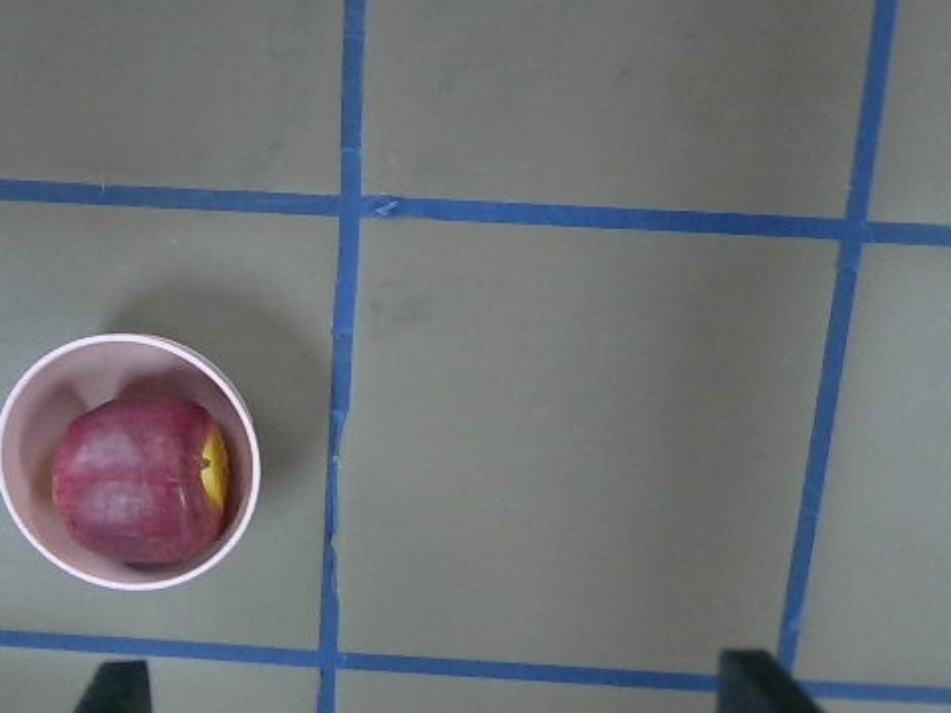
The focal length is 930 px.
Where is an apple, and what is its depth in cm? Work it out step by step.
Position in the image: (143, 464)
Opposite edges: (53, 482), (227, 482)
Apparent size = 227 - 53 = 174 px
Physical size: about 7.6 cm
Depth = focal length * physical size / apparent size = 930 * 7.6 / 174 = 40.6 cm
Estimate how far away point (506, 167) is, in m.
0.431
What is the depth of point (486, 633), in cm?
48.1
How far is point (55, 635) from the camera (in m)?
0.494
